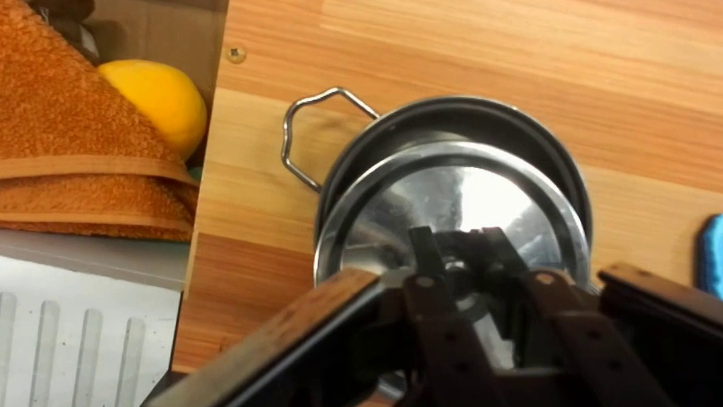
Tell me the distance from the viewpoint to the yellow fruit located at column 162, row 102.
Depth: 25.9cm.
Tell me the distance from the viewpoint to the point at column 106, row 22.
Depth: 28.7cm.
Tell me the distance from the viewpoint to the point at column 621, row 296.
Depth: 11.9cm.
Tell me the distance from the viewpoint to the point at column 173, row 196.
Depth: 25.1cm.
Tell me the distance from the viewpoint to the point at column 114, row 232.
Depth: 24.6cm.
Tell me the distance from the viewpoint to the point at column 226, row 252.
Depth: 21.9cm.
